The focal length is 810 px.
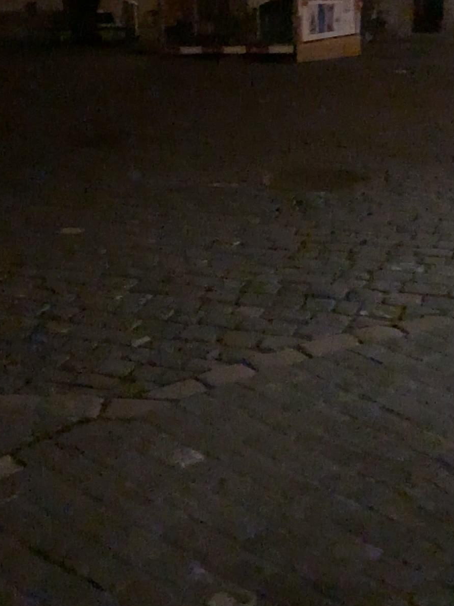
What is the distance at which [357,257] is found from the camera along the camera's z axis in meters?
3.95

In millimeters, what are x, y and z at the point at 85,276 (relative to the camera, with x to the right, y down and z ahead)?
(-666, -123, 3806)

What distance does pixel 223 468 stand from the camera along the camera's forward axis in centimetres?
224

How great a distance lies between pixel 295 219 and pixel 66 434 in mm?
2476

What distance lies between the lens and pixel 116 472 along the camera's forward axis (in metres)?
2.24

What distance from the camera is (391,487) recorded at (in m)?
2.12

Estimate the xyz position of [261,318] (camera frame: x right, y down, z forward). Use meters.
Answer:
(0.14, 0.06, 3.28)

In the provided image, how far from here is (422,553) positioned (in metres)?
1.87

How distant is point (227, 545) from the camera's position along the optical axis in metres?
1.91

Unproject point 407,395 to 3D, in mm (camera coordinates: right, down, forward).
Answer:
(567, 290, 2596)

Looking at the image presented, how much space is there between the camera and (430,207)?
4.70m

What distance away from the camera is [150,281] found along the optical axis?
374 centimetres

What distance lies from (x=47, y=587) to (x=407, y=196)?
373 centimetres

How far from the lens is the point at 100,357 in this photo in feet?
9.82
